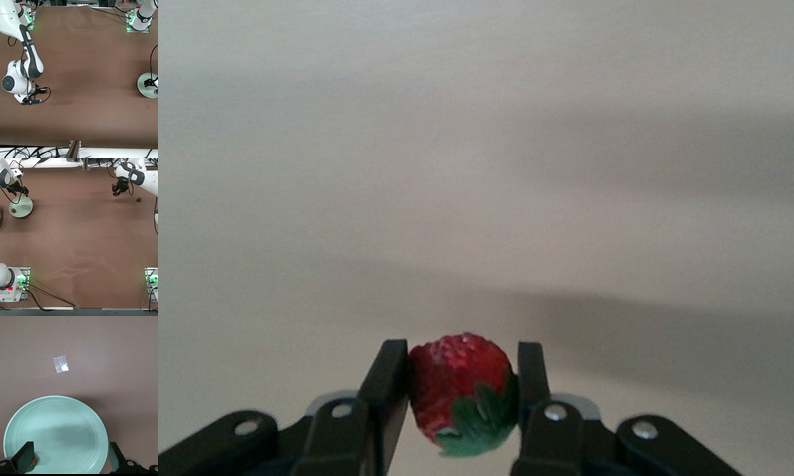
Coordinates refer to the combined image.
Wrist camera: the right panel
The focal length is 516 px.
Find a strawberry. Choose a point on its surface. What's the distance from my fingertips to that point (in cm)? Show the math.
Where the fingertips would meet: pixel (464, 371), depth ≈ 16.4 cm
Strawberry: pixel (460, 390), depth ≈ 13.7 cm
Forward = object depth - fingertip depth = 13.7 - 16.4 = -2.7 cm
Right of the fingertips ≈ 0.0 cm
Down from the fingertips ≈ -0.5 cm
Distance = √(forward² + right² + down²) = √((-2.7)² + 0.0² + (-0.5)²) = 2.7 cm
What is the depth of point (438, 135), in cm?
20.9
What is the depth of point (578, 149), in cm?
19.9
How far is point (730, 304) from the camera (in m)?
0.20
